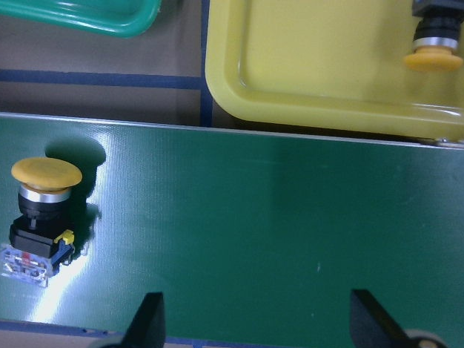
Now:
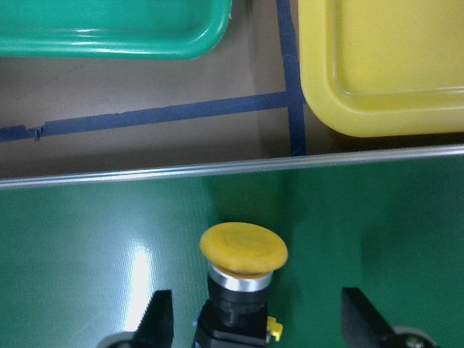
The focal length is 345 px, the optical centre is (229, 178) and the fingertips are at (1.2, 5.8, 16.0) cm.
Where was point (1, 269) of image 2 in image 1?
out of view
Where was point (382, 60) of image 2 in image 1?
[275, 65]
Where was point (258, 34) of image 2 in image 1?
[184, 28]
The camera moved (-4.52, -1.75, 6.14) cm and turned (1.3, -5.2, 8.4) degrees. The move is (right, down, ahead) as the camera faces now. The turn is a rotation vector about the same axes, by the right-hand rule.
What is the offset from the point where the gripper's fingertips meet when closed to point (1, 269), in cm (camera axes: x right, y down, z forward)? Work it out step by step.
Same point in image 1: out of view, so can't triangulate
Estimated depth ≈ 18.8 cm
Right of the camera = (x - centre x) × depth / focal length = (1 - 229) × 18.8 / 345 = -12.4 cm
Down from the camera = (y - centre y) × depth / focal length = (269 - 178) × 18.8 / 345 = 5.0 cm
From the fingertips = (right, down, depth) - fingertips = (-12.4, 5.0, 18.8) - (1.2, 5.8, 16.0) = (-13.6, -0.8, 2.8) cm
Would the fingertips close on that exact spot? no
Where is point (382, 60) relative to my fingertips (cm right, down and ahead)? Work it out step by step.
Same point in image 1: (275, 65)
Lens distortion: small
Corrected for the turn = (275, 65) rotated by (-1.3, 5.2, -8.4) degrees = (290, 64)
Parallax in x = 290 - 382 = -92 px
Pixels from centre = 290 - 229 = 61 px
Depth = (focal length × move right - pixels from centre × move ahead) / parallax = (345 × (-4.52) - 61 × 6.14) / (-92) = (-1559.4 - 374.54) / (-92) = -1933.94 / (-92) = 21.0 cm
Right of the camera = (x - centre x) × depth / focal length = (382 - 229) × 21.0 / 345 = 9.3 cm
Down from the camera = (y - centre y) × depth / focal length = (60 - 178) × 21.0 / 345 = -7.2 cm
From the fingertips = (right, down, depth) - fingertips = (9.3, -7.2, 21.0) - (1.2, 5.8, 16.0) = (8.1, -13.0, 5.0) cm
Would the fingertips close on that exact spot? no
